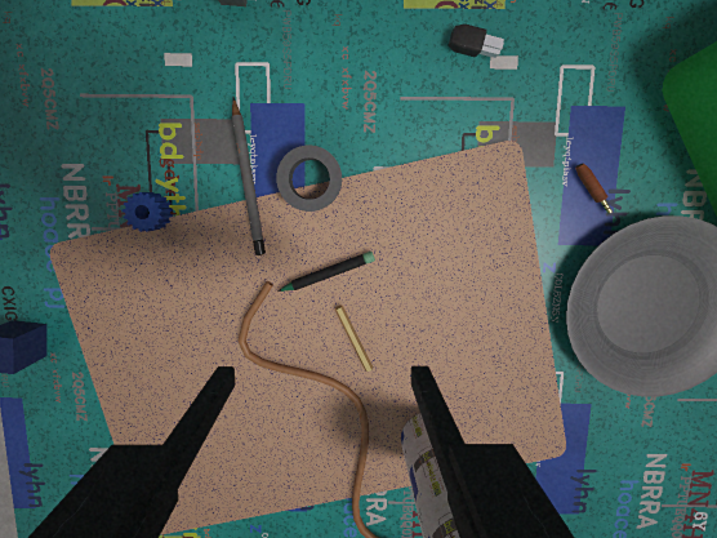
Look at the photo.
Prompt: As seen by the hand camera, should the hand move up or down to line up on the pen at <248, 179>? Return JSON.
Response: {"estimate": "up"}

Prompt: on the wrist cam picture how far up or down is the pen at <329, 271> from where the fingers aim
In centimetres, please. Return JSON. Positive means up.
Response: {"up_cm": 1.2}

Prompt: I'm aiming for the driver bit: left or right from here? Return JSON.
Response: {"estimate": "right"}

Prompt: by how far is the gear above or below the gripper axis in the wrist cam image
In centimetres, please. Return JSON. Positive means up.
Response: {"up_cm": 6.2}

Prompt: The pen at <248, 179> is on the left or the right of the end effector? Return JSON.
Response: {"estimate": "left"}

Prompt: What is the distance that the fingertips are from the plug at <473, 41> in centimetres? Return JSON.
Response: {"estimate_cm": 25.8}

Prompt: Tell me if the roll of tape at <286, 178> is further right than the fingers. Return JSON.
Response: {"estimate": false}

